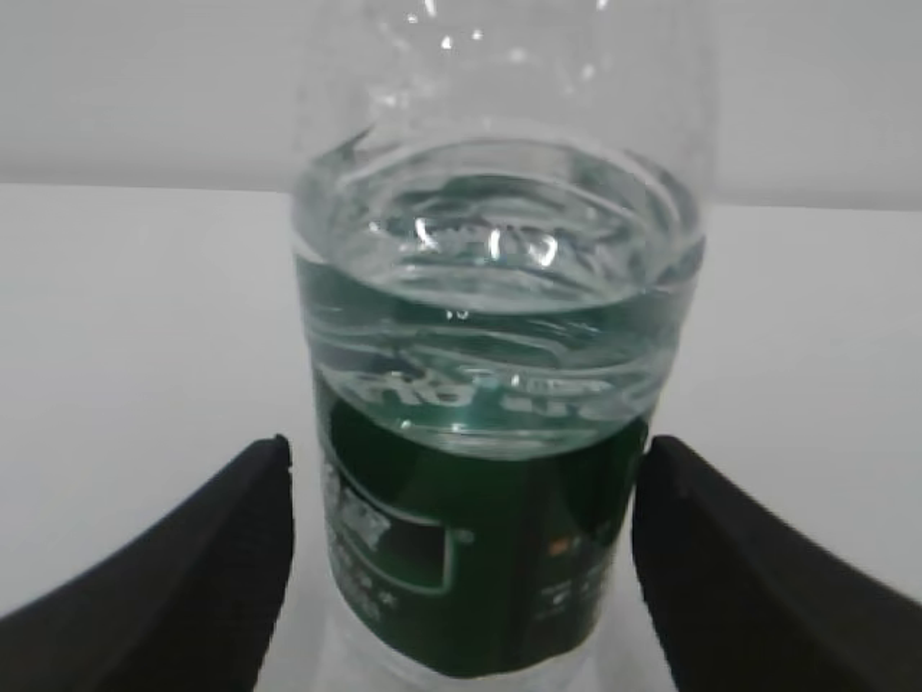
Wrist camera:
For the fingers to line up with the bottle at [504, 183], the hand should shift 3 cm to the right.
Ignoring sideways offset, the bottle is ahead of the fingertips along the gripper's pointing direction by 24 cm.
